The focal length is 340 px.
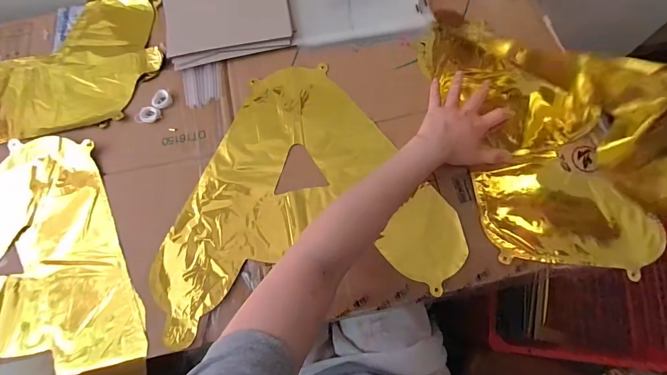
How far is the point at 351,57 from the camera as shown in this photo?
525 mm

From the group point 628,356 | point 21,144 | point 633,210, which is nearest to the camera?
point 633,210

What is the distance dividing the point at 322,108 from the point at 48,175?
40.2 centimetres

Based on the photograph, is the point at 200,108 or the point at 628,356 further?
the point at 628,356

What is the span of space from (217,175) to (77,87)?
0.275 metres

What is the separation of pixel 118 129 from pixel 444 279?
510mm

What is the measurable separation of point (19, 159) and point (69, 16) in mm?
270

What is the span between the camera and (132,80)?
537 mm

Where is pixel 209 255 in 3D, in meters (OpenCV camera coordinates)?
(-0.163, 0.090, 0.453)

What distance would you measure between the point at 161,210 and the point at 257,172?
139mm

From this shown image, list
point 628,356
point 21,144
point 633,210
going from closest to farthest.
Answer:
point 633,210
point 21,144
point 628,356

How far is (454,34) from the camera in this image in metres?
0.507

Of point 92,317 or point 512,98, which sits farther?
point 512,98

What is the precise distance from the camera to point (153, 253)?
0.456 meters

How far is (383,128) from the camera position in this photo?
1.814 feet

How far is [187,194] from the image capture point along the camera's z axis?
18.76 inches

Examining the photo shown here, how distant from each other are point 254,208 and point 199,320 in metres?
0.155

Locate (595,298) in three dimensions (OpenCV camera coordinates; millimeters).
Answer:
(596, 253, 784)

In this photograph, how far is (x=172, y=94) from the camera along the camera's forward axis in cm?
52.4

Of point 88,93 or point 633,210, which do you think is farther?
point 88,93

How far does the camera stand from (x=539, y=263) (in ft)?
1.419

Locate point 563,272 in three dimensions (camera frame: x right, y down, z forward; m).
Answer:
(0.541, 0.201, 0.810)

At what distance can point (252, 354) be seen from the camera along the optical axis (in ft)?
0.877
